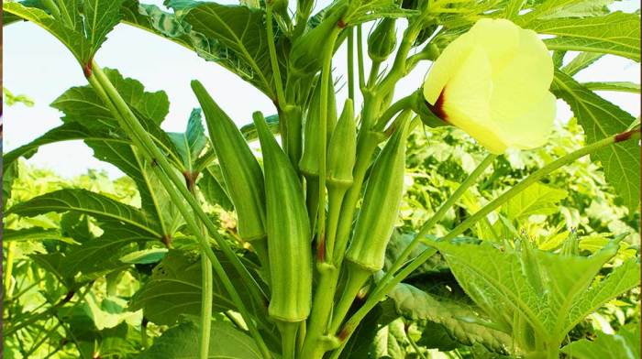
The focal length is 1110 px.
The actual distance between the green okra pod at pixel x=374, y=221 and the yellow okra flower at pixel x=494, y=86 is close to 0.127 metres.
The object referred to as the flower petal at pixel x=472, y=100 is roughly 0.059 metres long.
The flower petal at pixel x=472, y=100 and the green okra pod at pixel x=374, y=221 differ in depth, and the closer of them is the flower petal.
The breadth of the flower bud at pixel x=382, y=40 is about 0.019 metres.
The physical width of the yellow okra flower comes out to 0.077 metres.
